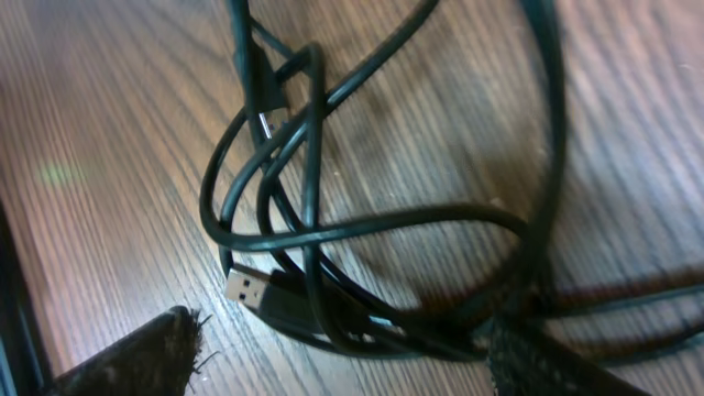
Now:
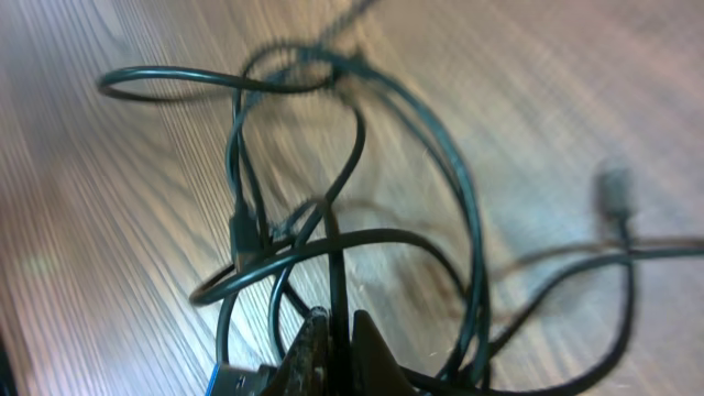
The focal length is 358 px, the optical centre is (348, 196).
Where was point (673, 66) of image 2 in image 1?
out of view
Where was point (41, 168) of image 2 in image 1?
[43, 43]
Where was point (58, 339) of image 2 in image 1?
[72, 257]
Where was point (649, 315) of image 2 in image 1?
out of view
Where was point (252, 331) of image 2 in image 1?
hidden
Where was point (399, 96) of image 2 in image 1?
out of view
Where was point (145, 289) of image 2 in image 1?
[168, 199]
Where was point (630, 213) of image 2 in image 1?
out of view
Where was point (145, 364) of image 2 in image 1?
[169, 296]
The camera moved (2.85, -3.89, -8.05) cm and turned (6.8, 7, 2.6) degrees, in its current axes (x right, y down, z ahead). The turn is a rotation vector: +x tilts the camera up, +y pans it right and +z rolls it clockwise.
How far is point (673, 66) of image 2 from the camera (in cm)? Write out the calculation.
In image 1: out of view, so can't triangulate
Estimated depth ≈ 17.8 cm
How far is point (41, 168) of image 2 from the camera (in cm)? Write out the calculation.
In image 1: (43, 43)
Lens distortion: small
Without the rotation = (43, 43) rotated by (-6.8, -7, -2.6) degrees = (-32, 92)
Disparity in y = 92 - 168 = -76 px
Pixels from centre = 92 - 196 = -104 px
Depth = (focal length * move down - pixels from centre * move ahead) / disparity = (358 * (-3.89) - (-104) * (-8.05)) / (-76) = (-1392.62 - 837.2) / (-76) = -2229.82 / (-76) = 29.3 cm
